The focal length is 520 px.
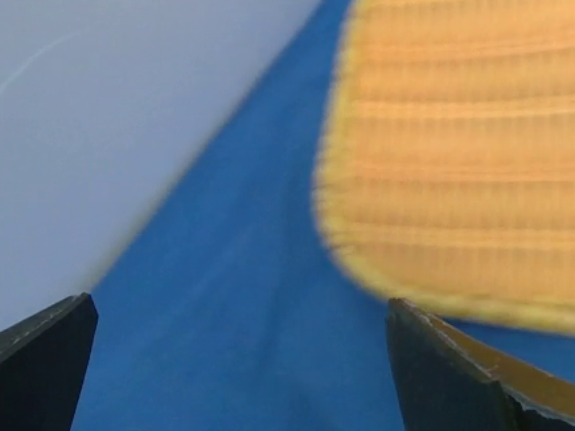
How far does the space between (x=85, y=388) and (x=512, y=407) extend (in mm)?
286

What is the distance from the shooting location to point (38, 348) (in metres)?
0.110

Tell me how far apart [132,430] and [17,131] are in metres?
0.172

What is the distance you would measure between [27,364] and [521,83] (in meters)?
0.229

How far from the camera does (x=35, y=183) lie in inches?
10.85

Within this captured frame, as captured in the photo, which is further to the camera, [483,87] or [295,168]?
[295,168]

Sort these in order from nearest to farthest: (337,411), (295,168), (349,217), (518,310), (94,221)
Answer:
(518,310)
(337,411)
(349,217)
(295,168)
(94,221)

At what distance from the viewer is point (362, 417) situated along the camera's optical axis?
0.752 ft

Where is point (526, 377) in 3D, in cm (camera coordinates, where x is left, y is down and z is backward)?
(-4.2, 2.8, -9.1)

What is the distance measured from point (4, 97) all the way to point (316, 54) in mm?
170

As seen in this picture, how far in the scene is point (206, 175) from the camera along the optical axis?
0.316 meters

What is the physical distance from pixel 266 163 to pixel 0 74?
141mm

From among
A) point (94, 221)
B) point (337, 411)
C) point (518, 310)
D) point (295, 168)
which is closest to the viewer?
point (518, 310)

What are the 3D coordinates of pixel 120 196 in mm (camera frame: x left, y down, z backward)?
(105, -12, -320)

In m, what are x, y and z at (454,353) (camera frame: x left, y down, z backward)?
(-0.033, 0.027, -0.102)

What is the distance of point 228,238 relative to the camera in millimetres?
292

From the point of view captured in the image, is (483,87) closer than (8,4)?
No

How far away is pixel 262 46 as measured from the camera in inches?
12.73

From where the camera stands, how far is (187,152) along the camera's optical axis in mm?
333

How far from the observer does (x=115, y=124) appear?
28.8cm

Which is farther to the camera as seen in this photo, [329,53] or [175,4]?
[329,53]

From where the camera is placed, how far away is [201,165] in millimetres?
321

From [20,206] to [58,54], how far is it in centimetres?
8.8
